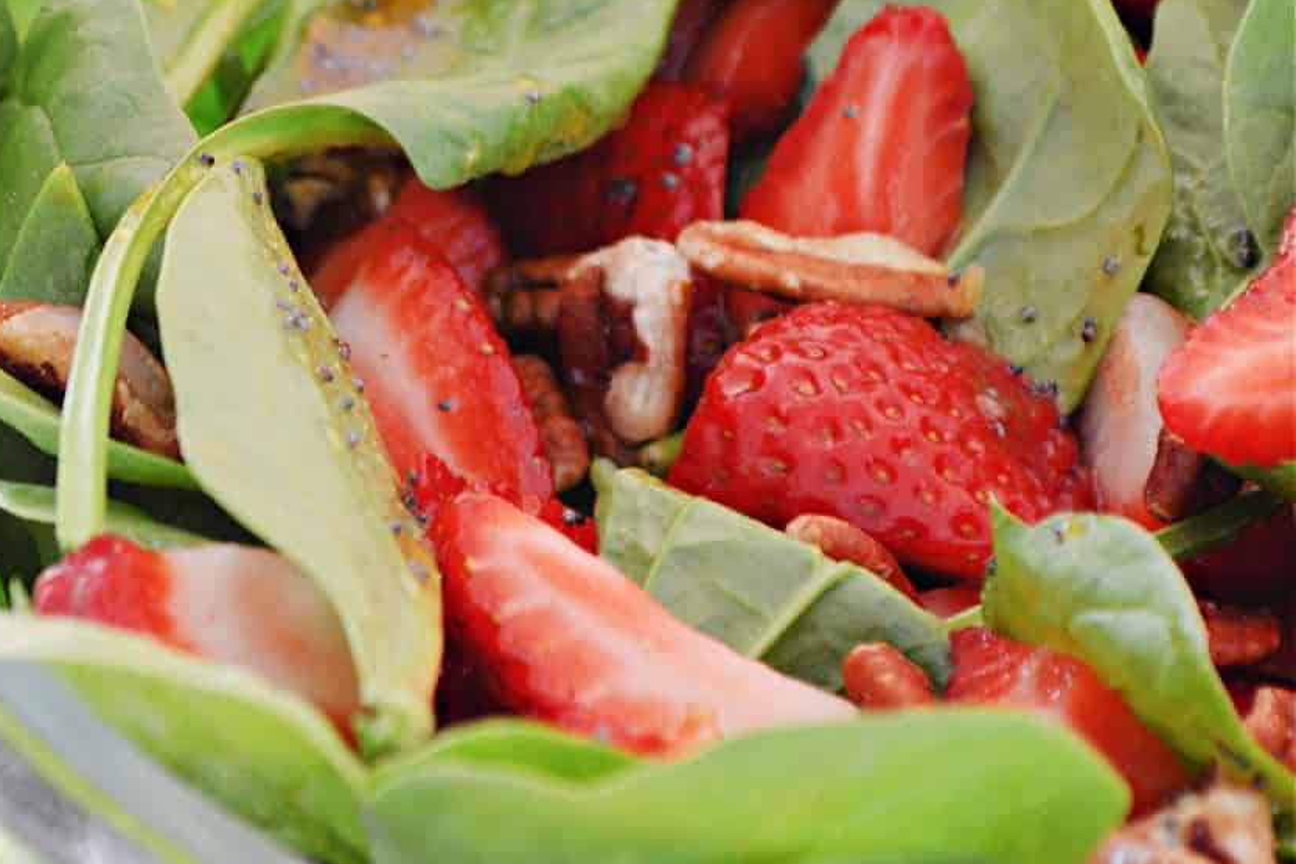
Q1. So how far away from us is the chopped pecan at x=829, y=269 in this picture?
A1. About 29.2 cm.

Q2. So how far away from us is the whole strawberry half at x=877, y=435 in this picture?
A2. About 27.1 cm.

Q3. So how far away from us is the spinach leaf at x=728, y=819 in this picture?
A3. About 21.5 cm.

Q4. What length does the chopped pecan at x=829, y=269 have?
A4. Looks like 2.7 cm.

